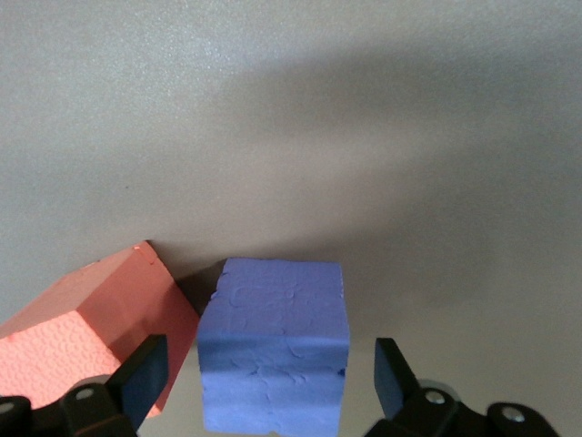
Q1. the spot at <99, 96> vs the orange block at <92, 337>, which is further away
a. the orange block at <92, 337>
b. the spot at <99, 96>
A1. b

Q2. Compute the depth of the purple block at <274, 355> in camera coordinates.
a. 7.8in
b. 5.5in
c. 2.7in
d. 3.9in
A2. b

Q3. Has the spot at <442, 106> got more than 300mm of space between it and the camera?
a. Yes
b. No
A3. b

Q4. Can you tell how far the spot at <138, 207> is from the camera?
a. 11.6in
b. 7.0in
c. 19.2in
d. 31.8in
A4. b

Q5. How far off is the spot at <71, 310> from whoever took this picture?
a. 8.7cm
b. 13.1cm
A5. b

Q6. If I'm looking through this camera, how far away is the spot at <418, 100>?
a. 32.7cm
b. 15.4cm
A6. b

